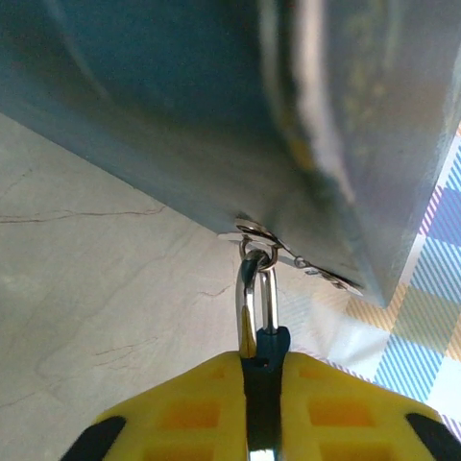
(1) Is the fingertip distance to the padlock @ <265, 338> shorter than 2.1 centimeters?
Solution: yes
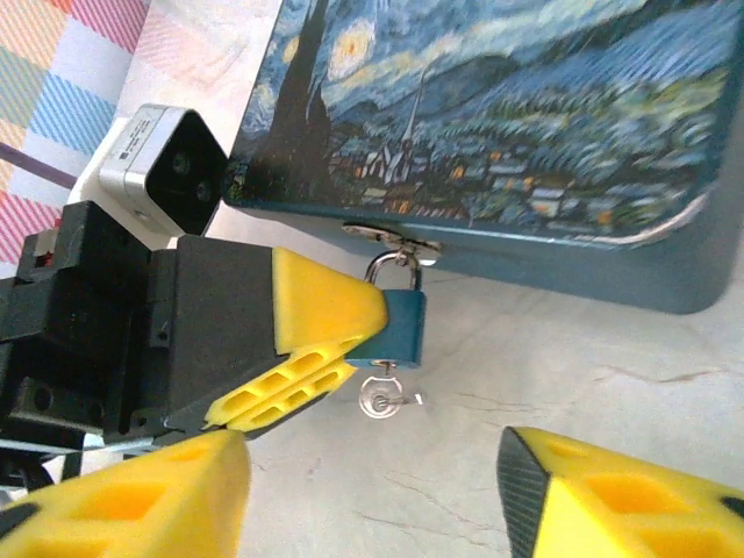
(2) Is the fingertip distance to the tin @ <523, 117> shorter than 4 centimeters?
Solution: no
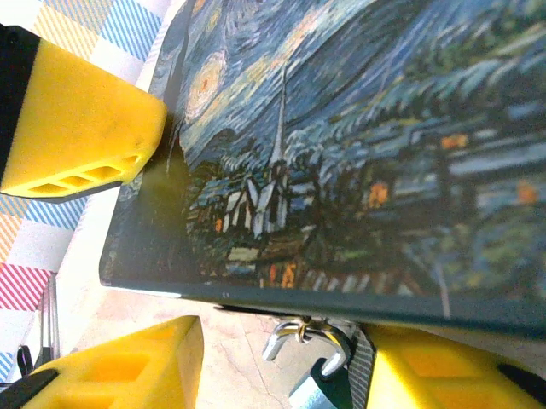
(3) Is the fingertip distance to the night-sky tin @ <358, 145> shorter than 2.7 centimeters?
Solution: no
